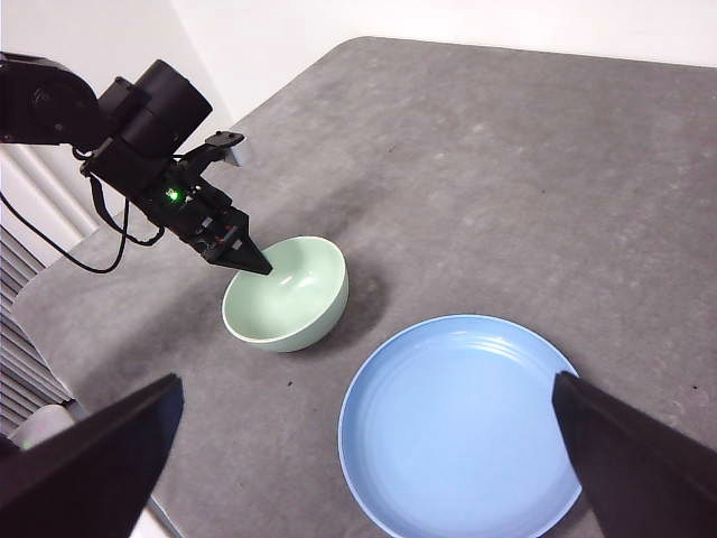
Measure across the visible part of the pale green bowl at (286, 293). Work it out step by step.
True size ≈ 13.5 cm
Edges: (240, 339), (341, 252)
Apparent size = √((341 − 240)² + (339 − 252)²) = 133 px
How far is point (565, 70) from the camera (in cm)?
72.6
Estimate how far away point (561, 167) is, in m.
0.59
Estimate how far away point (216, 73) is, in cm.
142.2
